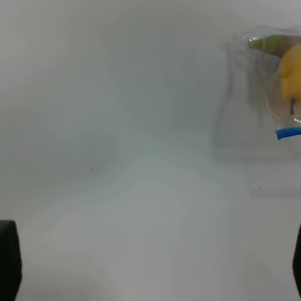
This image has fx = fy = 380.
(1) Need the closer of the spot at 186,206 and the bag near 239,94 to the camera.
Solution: The spot at 186,206.
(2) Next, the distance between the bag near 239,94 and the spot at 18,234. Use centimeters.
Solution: 32.0 cm.
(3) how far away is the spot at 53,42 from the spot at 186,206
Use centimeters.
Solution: 31.8 cm.
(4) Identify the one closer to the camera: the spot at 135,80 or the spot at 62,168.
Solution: The spot at 62,168.
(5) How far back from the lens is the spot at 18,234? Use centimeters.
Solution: 37.4 cm.
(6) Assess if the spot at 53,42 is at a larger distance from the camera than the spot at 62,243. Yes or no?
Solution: Yes.
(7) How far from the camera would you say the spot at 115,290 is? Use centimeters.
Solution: 34.4 cm.
